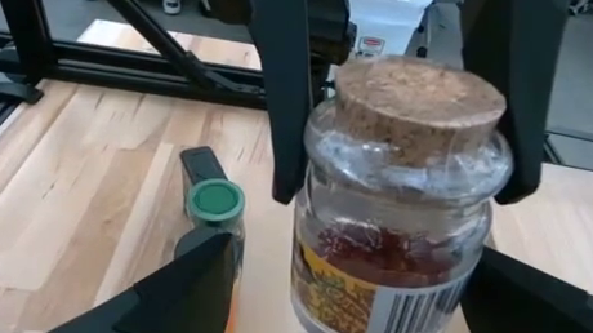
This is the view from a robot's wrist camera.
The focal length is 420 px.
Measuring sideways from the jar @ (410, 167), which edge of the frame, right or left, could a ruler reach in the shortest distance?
right
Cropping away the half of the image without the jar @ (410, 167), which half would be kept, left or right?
right
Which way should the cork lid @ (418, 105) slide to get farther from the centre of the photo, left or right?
right
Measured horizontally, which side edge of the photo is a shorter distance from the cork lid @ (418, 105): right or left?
right
